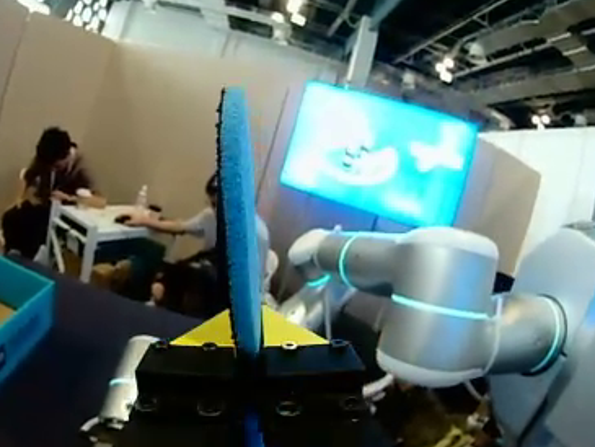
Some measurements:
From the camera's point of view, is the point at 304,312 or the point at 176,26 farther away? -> point at 176,26
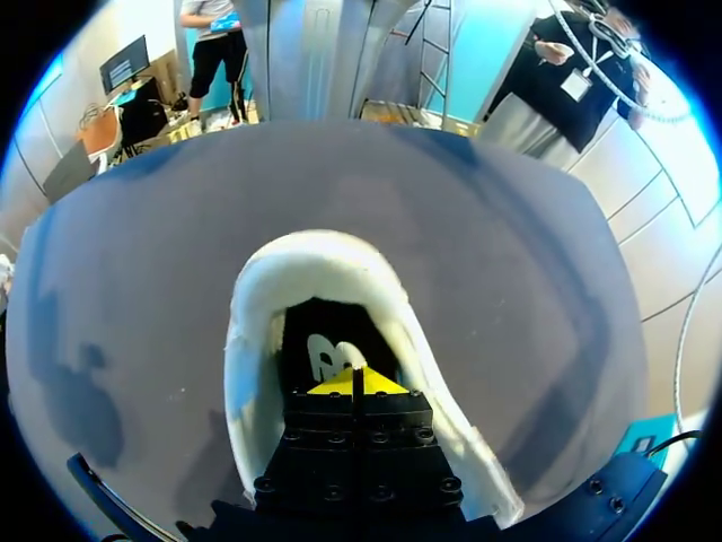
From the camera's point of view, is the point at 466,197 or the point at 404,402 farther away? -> point at 466,197
